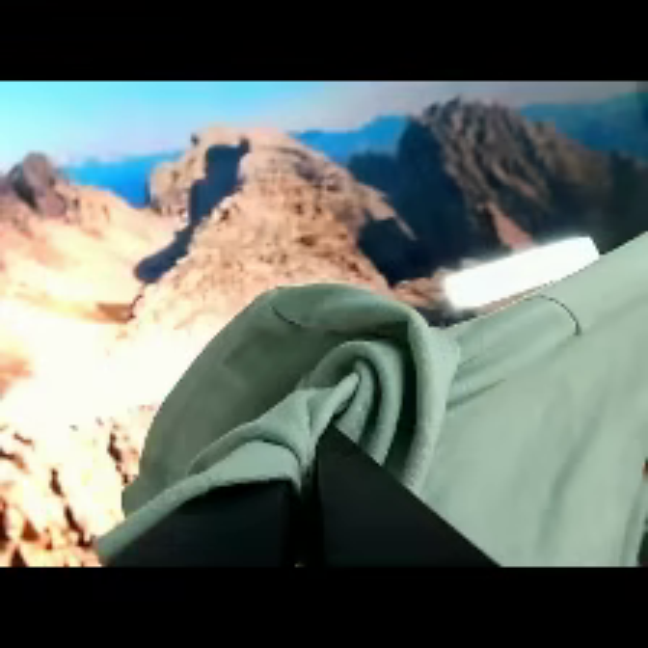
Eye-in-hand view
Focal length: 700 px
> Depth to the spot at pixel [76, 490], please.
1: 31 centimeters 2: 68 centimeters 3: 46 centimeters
3: 46 centimeters
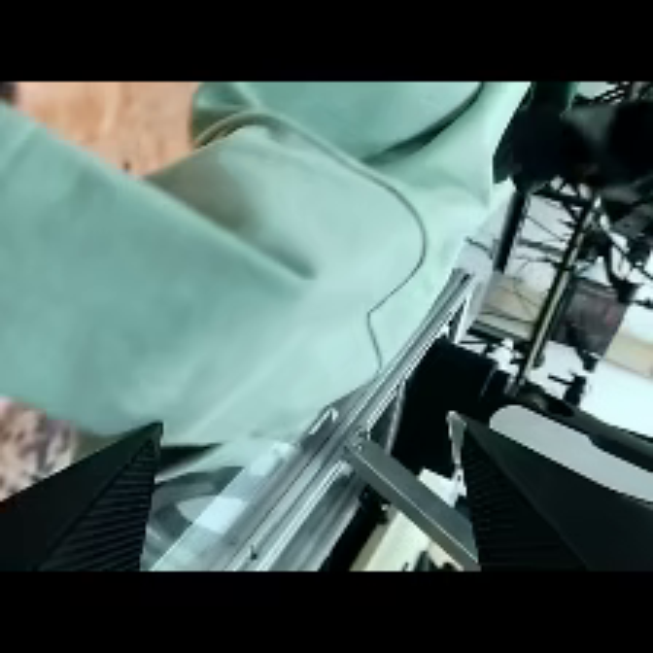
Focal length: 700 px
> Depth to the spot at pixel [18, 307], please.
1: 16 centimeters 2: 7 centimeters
1: 16 centimeters
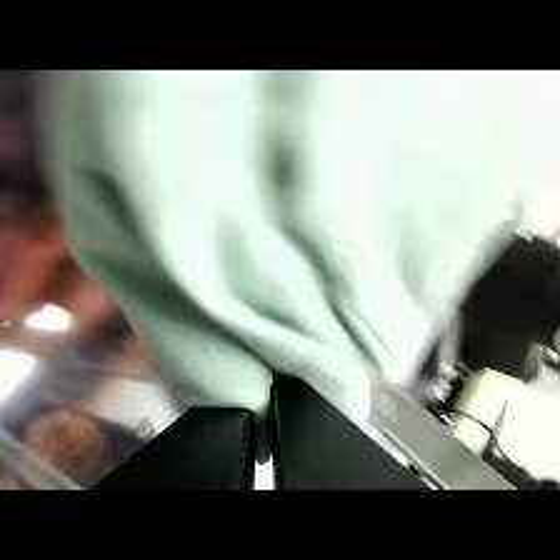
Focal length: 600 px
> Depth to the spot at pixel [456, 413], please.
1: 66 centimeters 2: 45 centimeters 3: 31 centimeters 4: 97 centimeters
1: 66 centimeters
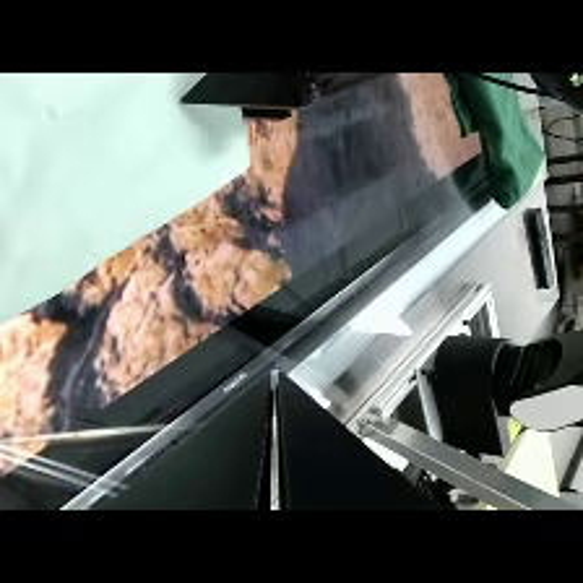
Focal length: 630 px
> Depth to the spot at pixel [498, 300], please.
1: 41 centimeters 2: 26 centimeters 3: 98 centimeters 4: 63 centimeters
3: 98 centimeters
